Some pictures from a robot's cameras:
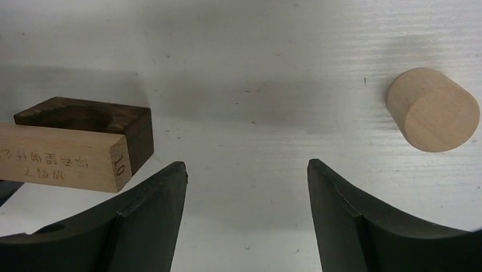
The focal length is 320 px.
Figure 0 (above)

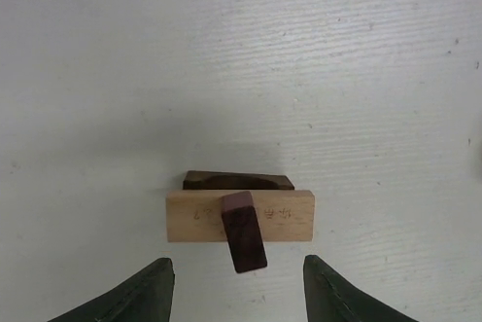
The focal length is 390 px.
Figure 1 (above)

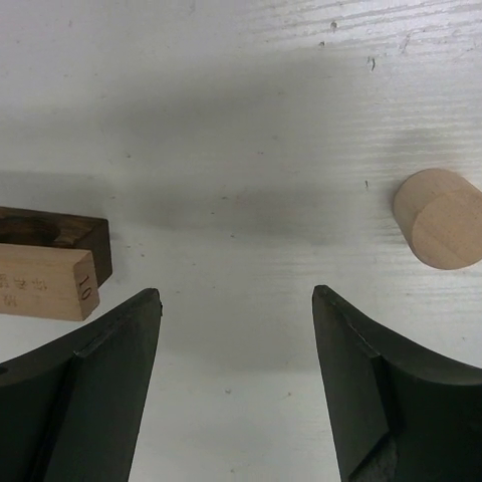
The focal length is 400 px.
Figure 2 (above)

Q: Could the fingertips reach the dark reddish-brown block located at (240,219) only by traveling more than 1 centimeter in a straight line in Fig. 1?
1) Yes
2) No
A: 1)
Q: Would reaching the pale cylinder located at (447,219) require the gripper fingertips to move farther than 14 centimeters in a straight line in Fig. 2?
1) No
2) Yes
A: 1)
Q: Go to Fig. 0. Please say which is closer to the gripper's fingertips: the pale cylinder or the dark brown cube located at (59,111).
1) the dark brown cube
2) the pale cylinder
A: 2)
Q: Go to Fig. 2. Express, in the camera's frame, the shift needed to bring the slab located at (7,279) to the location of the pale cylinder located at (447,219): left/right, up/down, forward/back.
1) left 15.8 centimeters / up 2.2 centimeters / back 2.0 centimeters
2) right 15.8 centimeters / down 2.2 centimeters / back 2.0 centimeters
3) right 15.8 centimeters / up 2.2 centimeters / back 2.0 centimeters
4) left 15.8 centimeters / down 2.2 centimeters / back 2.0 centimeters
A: 3)
